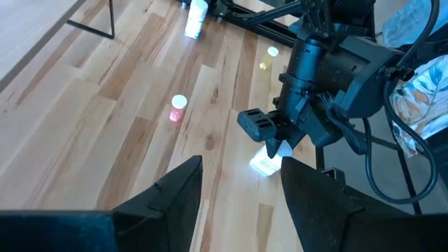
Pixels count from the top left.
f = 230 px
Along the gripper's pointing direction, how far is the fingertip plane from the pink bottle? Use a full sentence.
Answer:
Counting only the direction the gripper points, the pink bottle is ahead of the jaw tips by 31.0 centimeters.
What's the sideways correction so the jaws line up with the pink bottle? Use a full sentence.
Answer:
To line the gripper up with the pink bottle, it needs to move 9.5 centimeters left.
